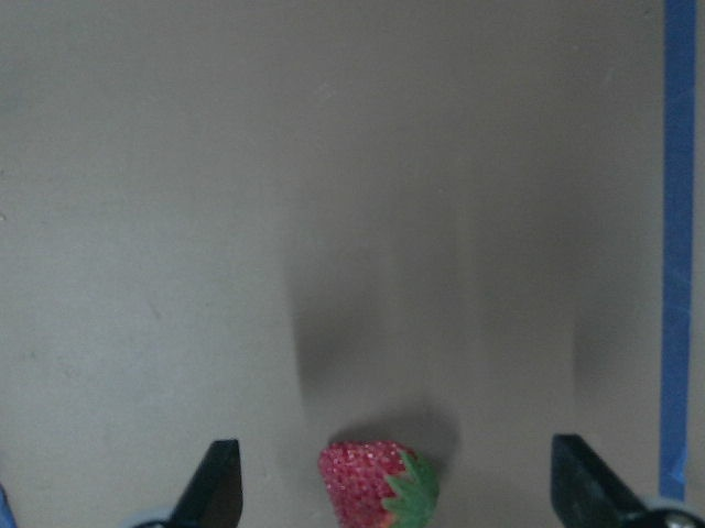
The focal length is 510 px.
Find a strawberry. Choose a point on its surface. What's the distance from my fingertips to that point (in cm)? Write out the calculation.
Where the fingertips would meet: at (392, 449), depth ≈ 16.0 cm
Strawberry: at (382, 486), depth ≈ 15.7 cm
Ahead = object depth - fingertip depth = 15.7 - 16.0 = -0.3 cm
Right of the fingertips ≈ -0.3 cm
Down from the fingertips ≈ 1.0 cm
Distance = √(ahead² + right² + down²) = √((-0.3)² + (-0.3)² + 1.0²) = 1.1 cm
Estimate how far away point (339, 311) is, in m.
0.169
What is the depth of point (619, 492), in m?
0.113
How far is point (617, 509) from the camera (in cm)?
11.0
